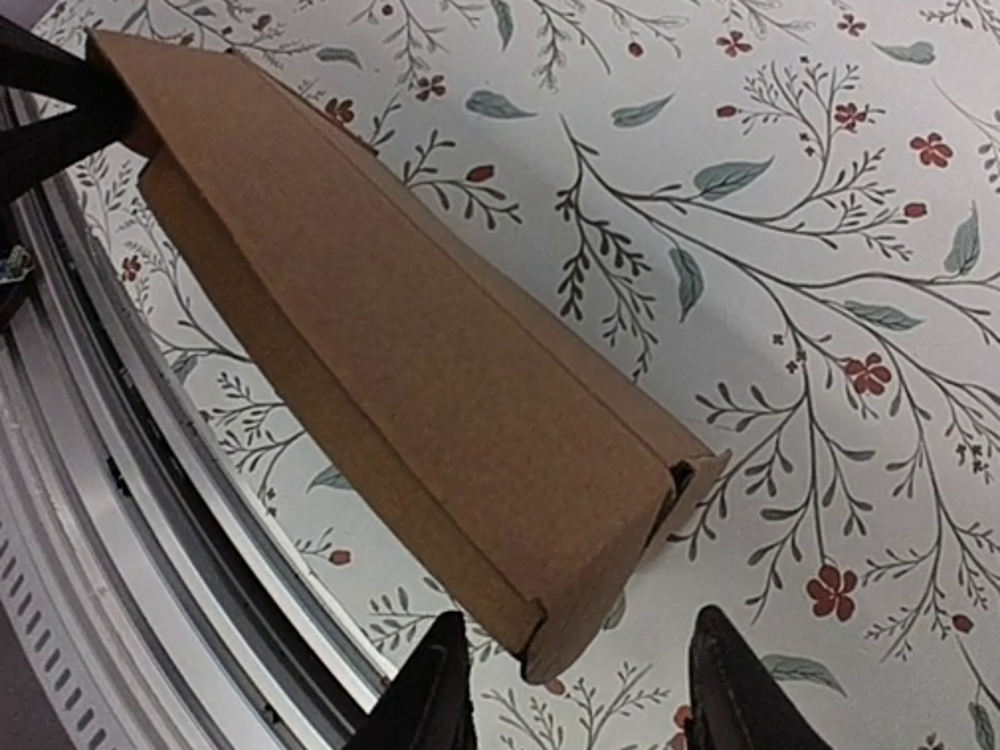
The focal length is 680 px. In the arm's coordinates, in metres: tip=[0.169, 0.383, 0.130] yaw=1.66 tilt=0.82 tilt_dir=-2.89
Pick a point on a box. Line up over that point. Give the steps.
Box: pixel (515, 462)
Spot straight below the gripper: (641, 587)
Offset right in the image ~ -0.013 m
Offset up in the image ~ 0.030 m
Image right, in the arm's axes = (cos(yaw), sin(yaw)) = (cos(1.66), sin(1.66)) = (-0.089, 0.996)
Image up, in the arm's axes = (-sin(yaw), cos(yaw)) = (-0.996, -0.089)
Move = offset right * image right + offset up * image up = -0.013 * (-0.089, 0.996) + 0.030 * (-0.996, -0.089) = (-0.029, -0.016) m
Target = tip + move = (0.169, 0.383) + (-0.029, -0.016) = (0.140, 0.367) m
Distance to move = sqrt((-0.029)**2 + (-0.016)**2) = 0.033 m
Already lined up (within 0.02 m)? 0.033 >= 0.02, so no
